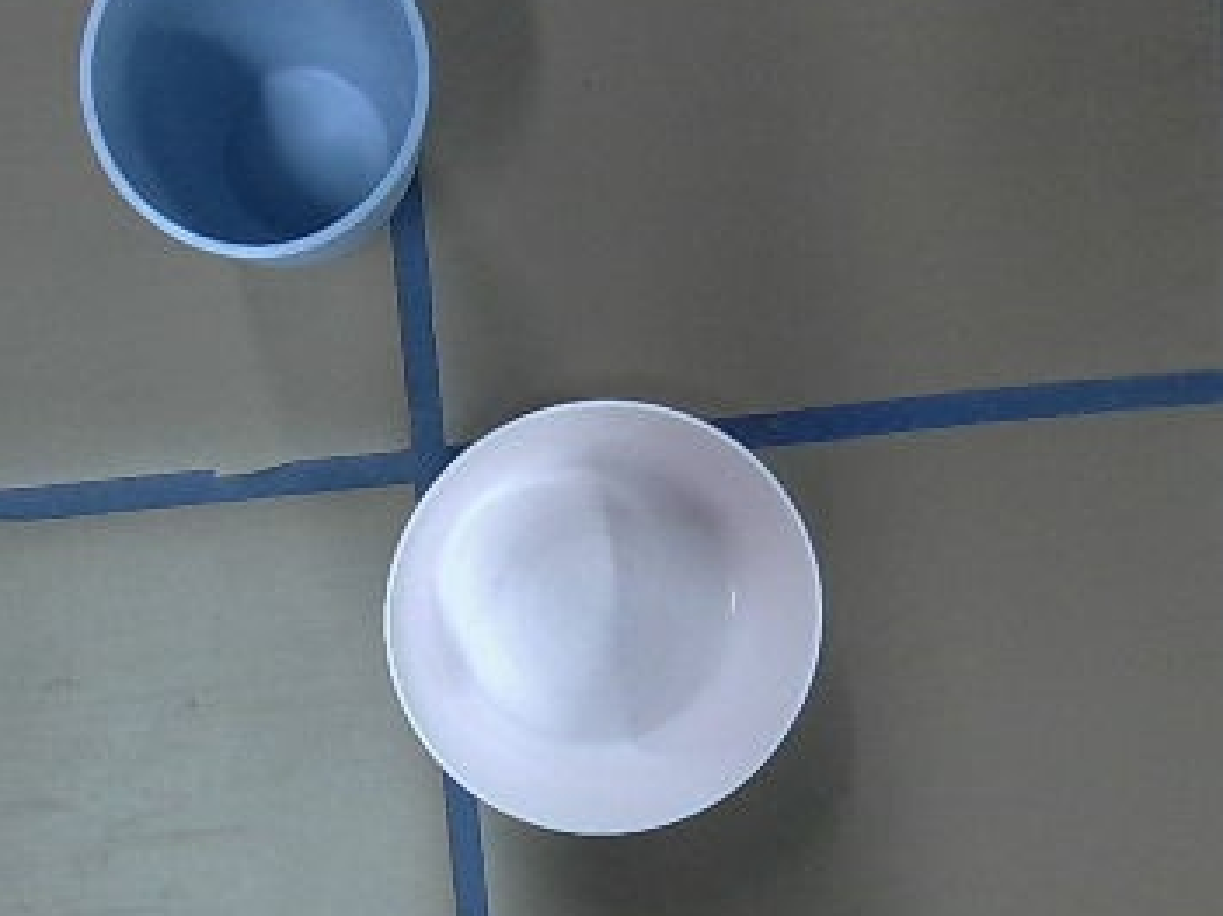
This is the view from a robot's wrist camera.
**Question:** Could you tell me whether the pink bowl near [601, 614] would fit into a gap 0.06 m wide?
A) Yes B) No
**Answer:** B) No

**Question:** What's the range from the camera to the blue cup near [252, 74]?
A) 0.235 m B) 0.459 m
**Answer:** B) 0.459 m

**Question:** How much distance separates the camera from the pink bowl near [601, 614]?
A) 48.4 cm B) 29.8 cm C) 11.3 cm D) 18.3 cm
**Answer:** A) 48.4 cm

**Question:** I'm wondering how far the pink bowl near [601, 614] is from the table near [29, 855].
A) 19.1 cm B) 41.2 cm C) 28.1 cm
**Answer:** A) 19.1 cm

